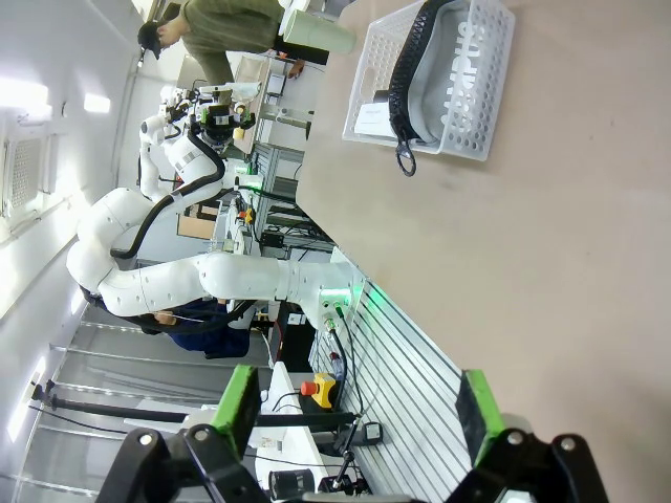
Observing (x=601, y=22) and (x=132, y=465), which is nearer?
(x=132, y=465)

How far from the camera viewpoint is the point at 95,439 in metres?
2.455

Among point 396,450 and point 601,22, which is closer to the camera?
point 601,22

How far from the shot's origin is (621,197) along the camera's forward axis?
0.795ft

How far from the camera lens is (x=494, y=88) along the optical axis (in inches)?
14.65

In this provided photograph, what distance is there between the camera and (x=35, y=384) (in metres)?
2.335

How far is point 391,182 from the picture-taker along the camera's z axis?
23.29 inches

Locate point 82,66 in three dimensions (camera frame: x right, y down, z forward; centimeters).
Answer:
(-227.5, -172.6, 253.3)

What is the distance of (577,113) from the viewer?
0.283 m

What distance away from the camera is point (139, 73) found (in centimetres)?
387.2

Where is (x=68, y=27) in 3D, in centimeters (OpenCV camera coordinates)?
(-213.9, -185.0, 205.7)

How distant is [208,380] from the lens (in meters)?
3.500

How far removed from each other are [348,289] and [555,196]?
2.367ft

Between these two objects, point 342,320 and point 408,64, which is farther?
point 342,320

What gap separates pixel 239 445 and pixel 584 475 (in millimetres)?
101

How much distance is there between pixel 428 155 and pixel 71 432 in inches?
133.32

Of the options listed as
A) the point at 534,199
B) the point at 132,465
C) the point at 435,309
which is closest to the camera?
the point at 132,465

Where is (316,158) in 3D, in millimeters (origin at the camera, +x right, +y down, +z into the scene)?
(-52, -259, 956)

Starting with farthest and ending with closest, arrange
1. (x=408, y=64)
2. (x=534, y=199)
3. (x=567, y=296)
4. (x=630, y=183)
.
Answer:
(x=408, y=64)
(x=534, y=199)
(x=567, y=296)
(x=630, y=183)

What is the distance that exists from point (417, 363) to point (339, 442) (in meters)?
0.363

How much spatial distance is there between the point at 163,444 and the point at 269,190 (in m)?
2.125

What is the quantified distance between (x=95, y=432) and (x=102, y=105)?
3.199m

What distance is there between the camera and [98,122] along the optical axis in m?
3.238
